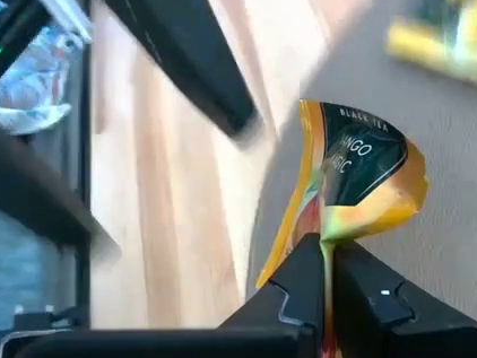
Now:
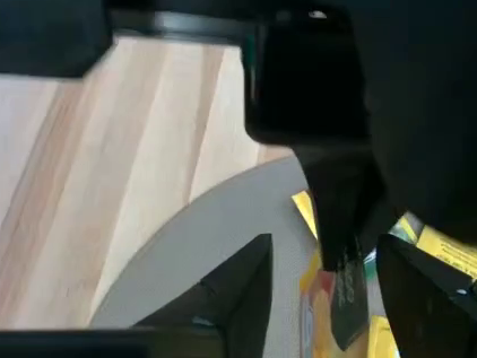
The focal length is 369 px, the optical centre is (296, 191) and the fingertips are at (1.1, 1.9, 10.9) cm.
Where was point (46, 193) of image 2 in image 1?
[162, 216]
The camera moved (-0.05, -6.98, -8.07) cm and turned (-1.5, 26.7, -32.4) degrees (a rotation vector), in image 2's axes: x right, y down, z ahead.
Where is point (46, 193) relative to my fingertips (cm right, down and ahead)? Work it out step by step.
In image 1: (162, 216)
Lens distortion: small
Without the rotation = (162, 216) rotated by (1.5, -26.7, 32.4) degrees = (-69, 51)
Parallax in y = 51 - 193 = -142 px
Pixels from centre = 51 - 191 = -140 px
Depth = (focal length * move down - pixels from centre * move ahead) / parallax = (369 * (-6.98) - (-140) * (-8.07)) / (-142) = (-2575.62 - 1129.8) / (-142) = -3705.42 / (-142) = 26.1 cm
Right of the camera ≈ -17.9 cm
Down from the camera ≈ 0.2 cm
From the fingertips = (right, down, depth) - fingertips = (-17.9, 0.2, 26.1) - (1.1, 1.9, 10.9) = (-19.0, -1.7, 15.2) cm
Between the fingers? no
